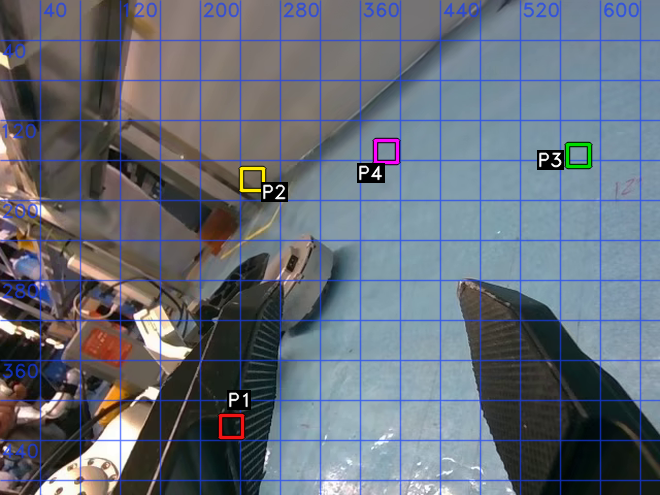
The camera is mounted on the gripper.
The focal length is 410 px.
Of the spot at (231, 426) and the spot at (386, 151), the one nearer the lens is the spot at (231, 426).
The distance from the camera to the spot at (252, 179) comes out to 37.3 inches.
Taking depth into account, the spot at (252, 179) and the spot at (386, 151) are 21.5 inches apart.
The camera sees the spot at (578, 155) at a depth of 8.5 inches.
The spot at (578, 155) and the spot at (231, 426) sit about 9.0 inches from each other.
